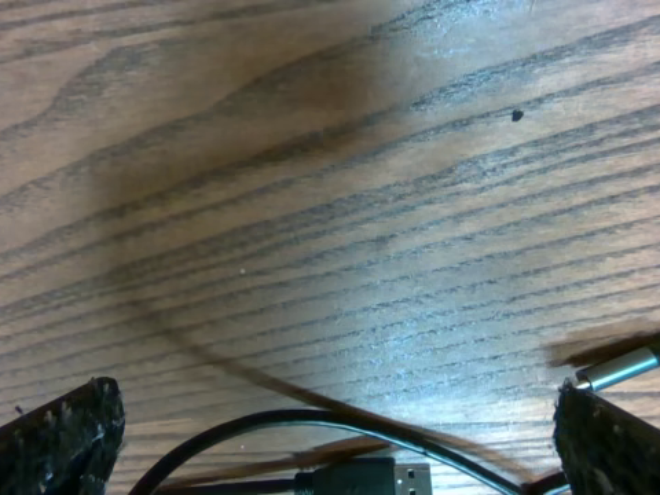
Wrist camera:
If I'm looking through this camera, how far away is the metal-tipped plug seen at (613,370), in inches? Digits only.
5.4

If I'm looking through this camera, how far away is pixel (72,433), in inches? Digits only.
3.1

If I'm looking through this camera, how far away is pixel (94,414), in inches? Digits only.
3.4

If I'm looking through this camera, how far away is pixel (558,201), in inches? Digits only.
4.7

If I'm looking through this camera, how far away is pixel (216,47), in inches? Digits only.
4.4

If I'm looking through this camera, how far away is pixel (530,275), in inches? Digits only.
5.1

